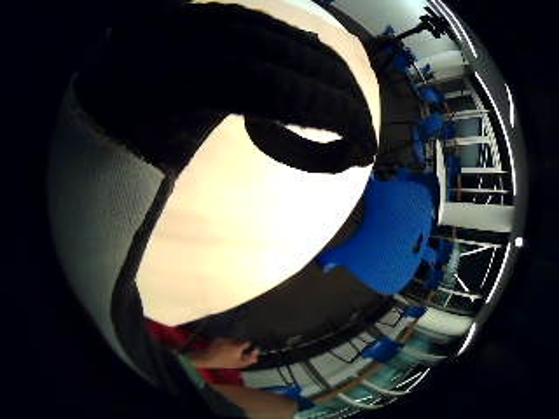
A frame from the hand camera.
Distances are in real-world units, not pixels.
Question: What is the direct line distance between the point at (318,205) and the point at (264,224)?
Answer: 0.094 metres

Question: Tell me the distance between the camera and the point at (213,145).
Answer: 0.142 metres

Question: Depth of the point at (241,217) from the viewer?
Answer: 0.166 metres

